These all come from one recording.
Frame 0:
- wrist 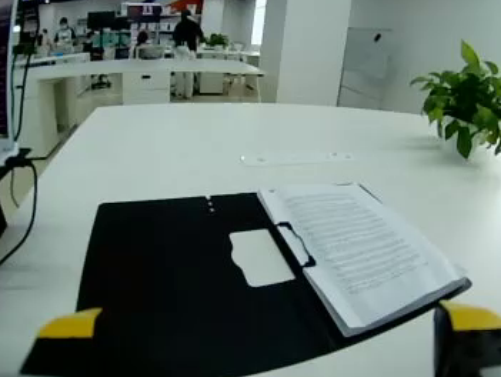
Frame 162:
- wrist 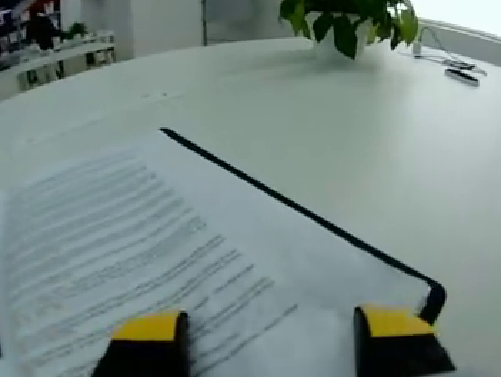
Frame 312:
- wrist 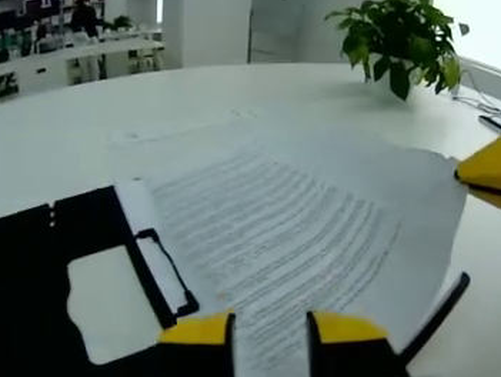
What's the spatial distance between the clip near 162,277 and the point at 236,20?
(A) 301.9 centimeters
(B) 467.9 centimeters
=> (A)
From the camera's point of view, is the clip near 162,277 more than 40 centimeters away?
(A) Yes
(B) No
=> (B)
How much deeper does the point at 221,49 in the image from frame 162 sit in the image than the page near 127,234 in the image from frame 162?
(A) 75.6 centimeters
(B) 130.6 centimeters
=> (A)
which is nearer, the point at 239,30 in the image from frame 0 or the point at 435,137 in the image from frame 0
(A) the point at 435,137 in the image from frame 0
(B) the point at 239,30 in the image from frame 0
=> (A)
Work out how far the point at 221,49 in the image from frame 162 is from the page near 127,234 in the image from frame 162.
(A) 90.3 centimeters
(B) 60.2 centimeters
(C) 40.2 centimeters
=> (A)
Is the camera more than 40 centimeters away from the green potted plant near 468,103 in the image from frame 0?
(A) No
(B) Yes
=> (B)
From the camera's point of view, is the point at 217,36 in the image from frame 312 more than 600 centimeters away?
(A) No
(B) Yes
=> (A)
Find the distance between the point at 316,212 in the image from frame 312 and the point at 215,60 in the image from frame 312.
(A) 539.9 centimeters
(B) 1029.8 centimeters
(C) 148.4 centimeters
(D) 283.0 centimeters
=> (D)
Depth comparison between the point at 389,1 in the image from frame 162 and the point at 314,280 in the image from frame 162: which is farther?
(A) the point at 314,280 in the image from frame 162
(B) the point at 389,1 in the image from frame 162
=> (B)
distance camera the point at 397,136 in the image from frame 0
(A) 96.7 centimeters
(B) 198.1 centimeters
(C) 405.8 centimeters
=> (A)
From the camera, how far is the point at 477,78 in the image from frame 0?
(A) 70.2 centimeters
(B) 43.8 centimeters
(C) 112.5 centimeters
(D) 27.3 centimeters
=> (A)
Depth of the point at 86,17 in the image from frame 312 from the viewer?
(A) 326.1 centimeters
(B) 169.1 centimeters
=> (A)
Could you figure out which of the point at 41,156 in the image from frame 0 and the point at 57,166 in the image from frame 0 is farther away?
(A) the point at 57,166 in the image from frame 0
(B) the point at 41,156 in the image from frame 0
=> (B)
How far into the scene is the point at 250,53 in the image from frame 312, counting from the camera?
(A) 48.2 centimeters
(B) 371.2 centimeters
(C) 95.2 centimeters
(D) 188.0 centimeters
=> (B)
